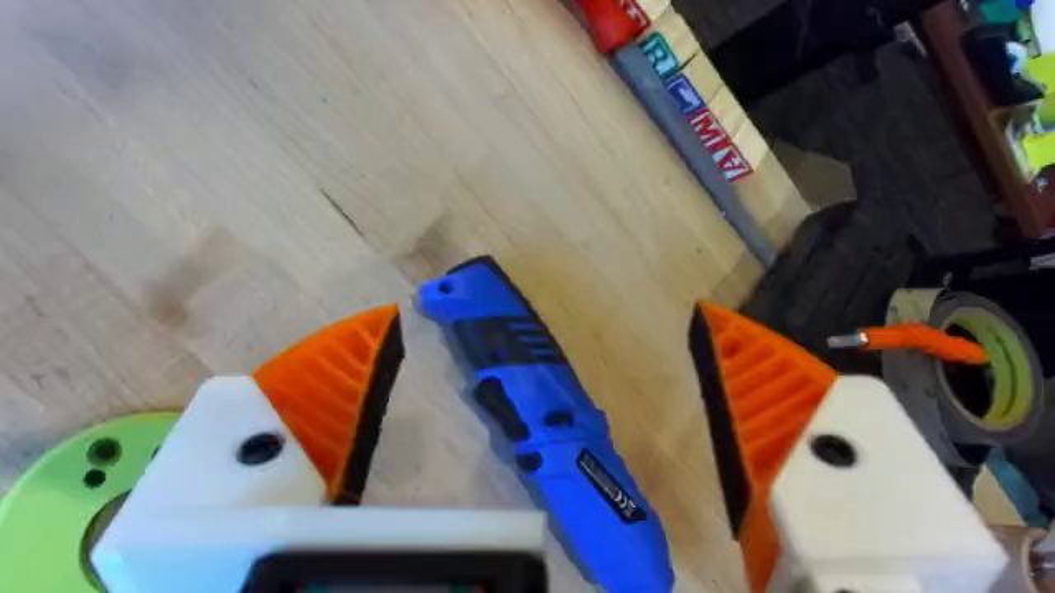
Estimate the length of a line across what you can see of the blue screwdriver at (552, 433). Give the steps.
True size ≈ 4.8 cm
Edge pixels: (512, 460), (594, 407)
Apparent size = sqrt((594 - 512)^2 + (460 - 407)^2) = 98 px
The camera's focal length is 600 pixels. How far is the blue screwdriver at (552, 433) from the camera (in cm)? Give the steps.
Depth = focal length * true size / apparent size = 600 * 4.8 / 98 = 29.4 cm
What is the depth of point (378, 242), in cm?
29.9
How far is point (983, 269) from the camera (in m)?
2.17
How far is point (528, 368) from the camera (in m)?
0.29
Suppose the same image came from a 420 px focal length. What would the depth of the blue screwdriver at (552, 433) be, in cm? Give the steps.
Depth = focal length * true size / apparent size = 420 * 4.8 / 98 = 20.6 cm
